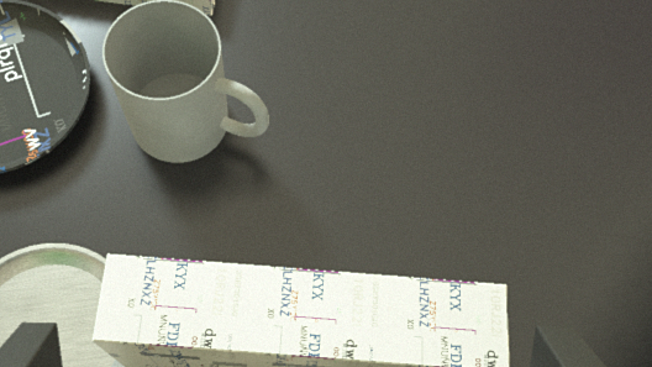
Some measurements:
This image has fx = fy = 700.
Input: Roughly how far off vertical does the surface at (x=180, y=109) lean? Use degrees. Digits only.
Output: 0
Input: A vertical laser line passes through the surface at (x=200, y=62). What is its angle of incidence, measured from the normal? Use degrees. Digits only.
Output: 90
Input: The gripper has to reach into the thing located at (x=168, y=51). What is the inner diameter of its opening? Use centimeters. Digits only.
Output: 7.6
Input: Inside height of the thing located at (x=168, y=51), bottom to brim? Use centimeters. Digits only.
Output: 8.9
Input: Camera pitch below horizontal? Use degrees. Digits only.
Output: 66
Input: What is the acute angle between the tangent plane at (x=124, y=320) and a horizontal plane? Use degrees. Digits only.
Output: 0
